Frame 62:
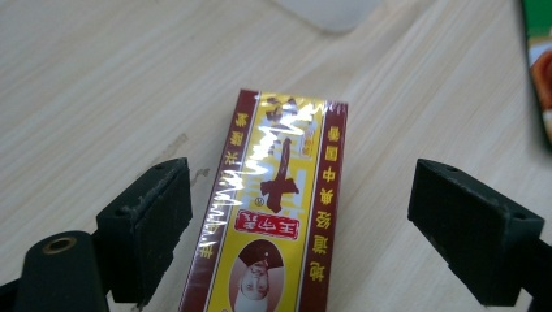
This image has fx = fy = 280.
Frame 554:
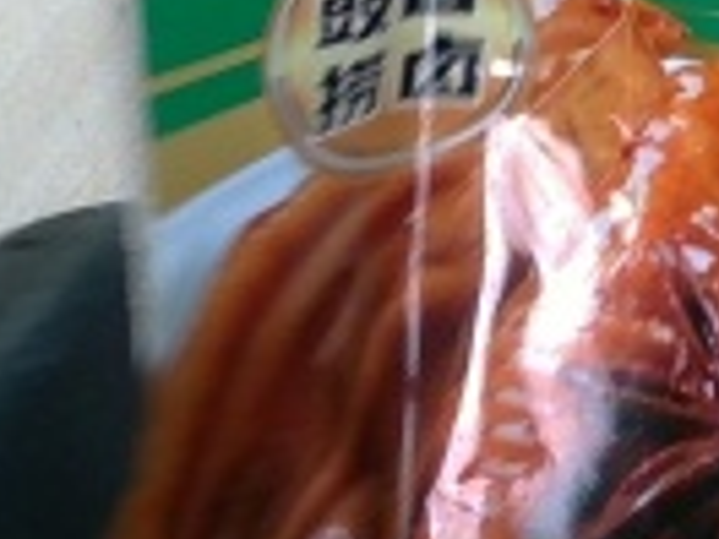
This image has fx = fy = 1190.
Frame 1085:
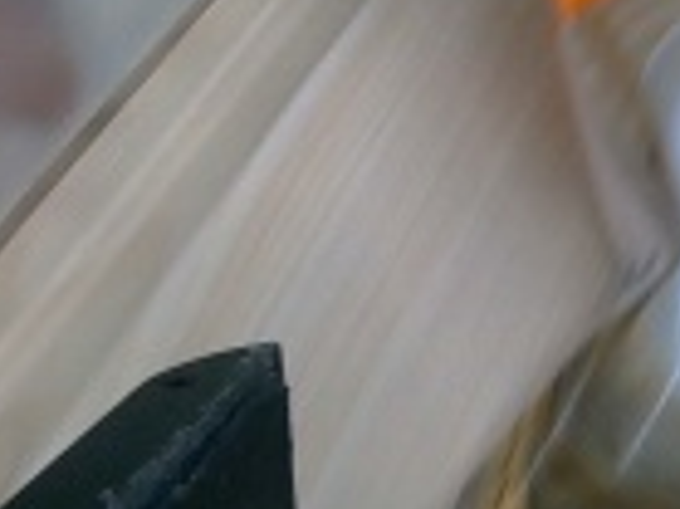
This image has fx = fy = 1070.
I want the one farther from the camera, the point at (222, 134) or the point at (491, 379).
The point at (222, 134)
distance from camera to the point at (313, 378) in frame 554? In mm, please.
About 97 mm
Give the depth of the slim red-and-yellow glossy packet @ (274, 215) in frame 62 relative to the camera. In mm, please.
About 125 mm
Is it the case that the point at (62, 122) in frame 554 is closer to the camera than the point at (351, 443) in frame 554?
No
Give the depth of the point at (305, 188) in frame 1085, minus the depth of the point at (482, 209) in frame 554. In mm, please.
108 mm
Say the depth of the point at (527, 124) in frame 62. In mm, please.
About 167 mm
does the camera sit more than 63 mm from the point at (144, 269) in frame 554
Yes
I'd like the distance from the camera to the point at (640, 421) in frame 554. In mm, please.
About 93 mm
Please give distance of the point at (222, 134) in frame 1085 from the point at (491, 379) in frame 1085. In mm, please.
About 76 mm
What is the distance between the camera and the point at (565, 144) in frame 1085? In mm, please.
About 208 mm
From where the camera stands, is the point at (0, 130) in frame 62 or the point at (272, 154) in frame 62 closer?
The point at (272, 154) in frame 62
